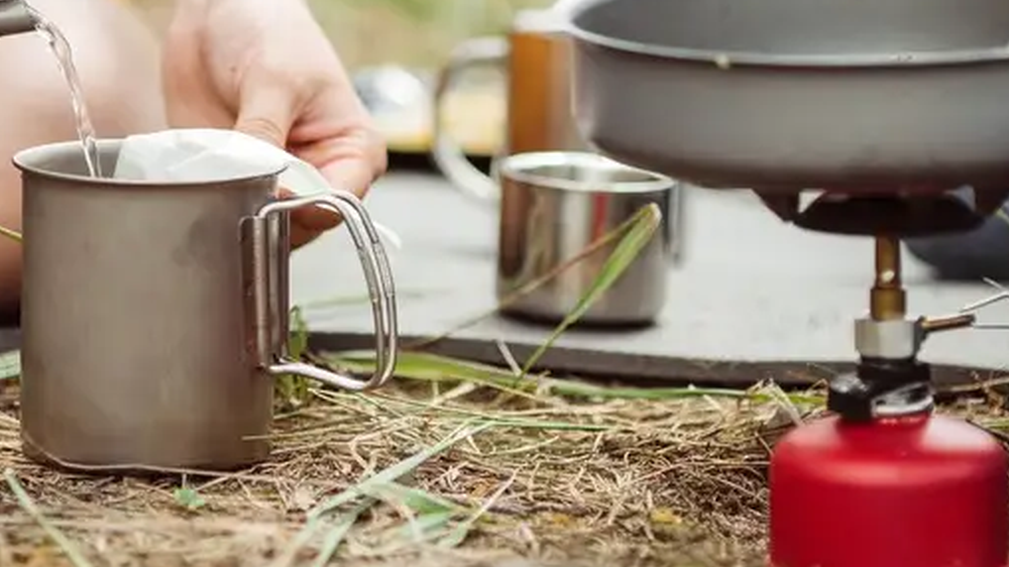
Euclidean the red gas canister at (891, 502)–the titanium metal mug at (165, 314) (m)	0.28
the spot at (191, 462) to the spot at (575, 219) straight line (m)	0.32
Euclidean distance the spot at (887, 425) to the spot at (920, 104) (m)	0.15
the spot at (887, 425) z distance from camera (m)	1.27
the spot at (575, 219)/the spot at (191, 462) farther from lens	spot at (575, 219)
